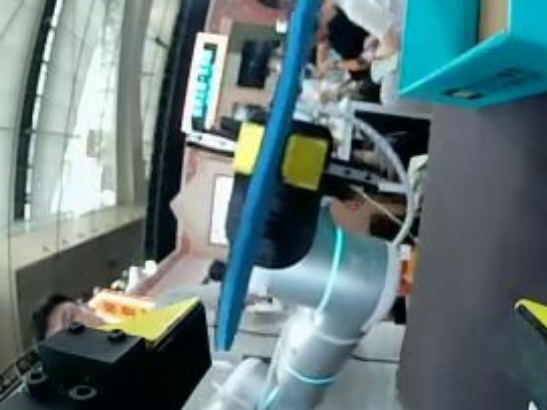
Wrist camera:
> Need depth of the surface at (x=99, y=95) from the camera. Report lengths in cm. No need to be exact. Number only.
640
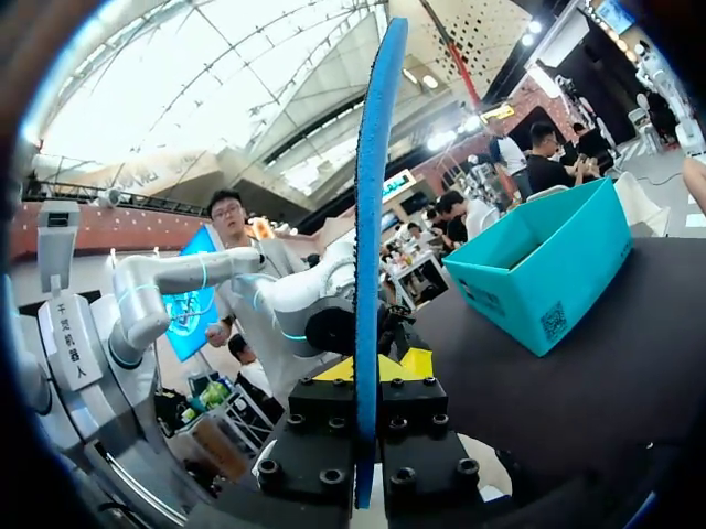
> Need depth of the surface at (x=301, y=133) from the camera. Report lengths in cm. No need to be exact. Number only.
515
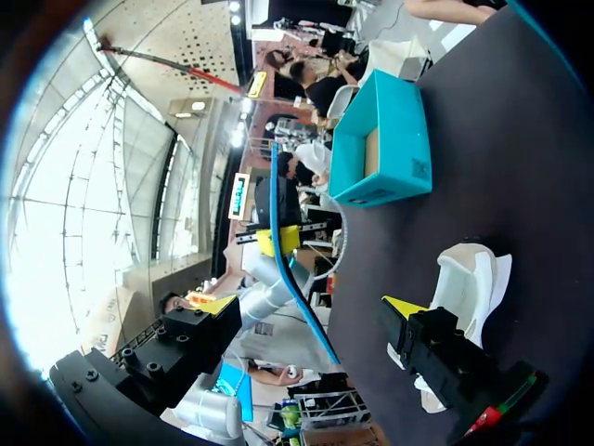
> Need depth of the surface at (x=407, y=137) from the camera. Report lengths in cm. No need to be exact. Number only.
34
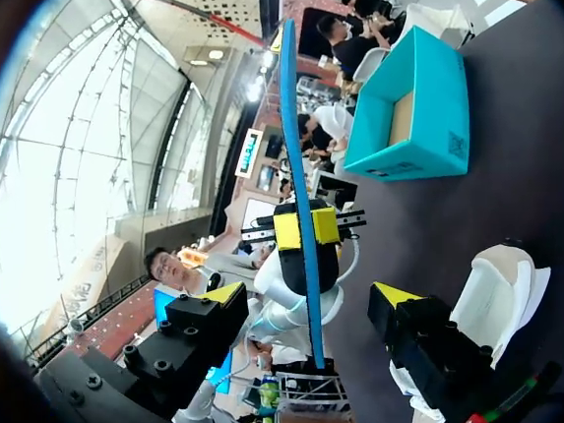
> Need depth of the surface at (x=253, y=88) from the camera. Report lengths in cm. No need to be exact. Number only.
592
